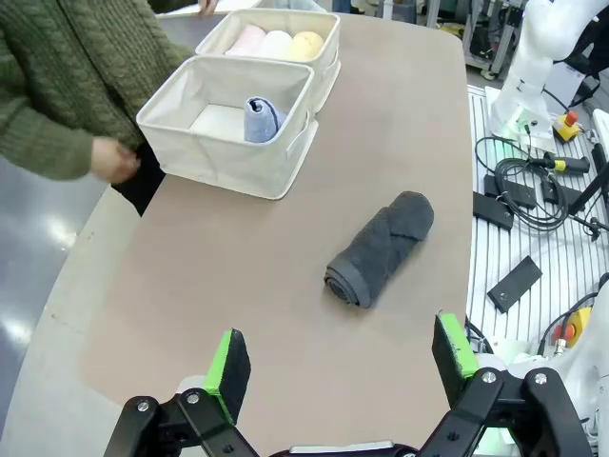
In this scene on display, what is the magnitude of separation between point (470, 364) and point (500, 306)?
2.117 feet

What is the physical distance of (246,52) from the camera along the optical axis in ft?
2.41

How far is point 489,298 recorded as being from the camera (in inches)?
25.46

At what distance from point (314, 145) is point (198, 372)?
46.9 cm

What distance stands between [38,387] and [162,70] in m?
1.59

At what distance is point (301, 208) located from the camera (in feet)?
1.98

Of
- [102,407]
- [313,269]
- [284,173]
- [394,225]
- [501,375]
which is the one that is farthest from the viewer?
[102,407]

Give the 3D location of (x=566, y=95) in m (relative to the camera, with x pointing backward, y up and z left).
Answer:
(-1.679, 0.905, -1.758)

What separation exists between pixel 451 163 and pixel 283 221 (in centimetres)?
35.7

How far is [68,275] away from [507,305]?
6.160 ft

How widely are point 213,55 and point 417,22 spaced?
218.9 cm

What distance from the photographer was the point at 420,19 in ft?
7.11

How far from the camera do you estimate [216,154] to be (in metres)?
0.55

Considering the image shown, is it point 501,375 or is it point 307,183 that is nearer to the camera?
point 501,375

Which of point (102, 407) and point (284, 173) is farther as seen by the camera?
point (102, 407)

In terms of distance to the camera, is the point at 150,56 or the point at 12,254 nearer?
the point at 150,56

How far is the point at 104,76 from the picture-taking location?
1.838ft

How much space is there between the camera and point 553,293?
636mm

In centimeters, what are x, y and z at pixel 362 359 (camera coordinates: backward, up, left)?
(-47.5, -18.6, -8.7)

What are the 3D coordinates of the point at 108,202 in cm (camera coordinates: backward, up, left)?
(-171.4, 16.4, 108.8)

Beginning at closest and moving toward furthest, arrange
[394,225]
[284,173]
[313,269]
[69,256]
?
[394,225], [313,269], [284,173], [69,256]

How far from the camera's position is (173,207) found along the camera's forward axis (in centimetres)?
61.7

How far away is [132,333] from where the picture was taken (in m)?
0.50
